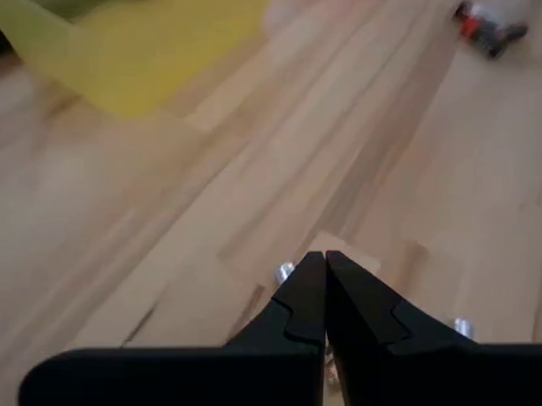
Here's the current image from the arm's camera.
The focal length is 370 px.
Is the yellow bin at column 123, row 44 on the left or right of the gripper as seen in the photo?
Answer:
left
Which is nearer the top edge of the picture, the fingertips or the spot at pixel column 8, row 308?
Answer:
the fingertips
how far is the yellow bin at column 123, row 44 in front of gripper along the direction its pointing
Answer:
12.0 centimetres
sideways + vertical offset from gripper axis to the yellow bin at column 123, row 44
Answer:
10.1 centimetres left and 6.7 centimetres up
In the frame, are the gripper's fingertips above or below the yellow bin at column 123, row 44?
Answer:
below
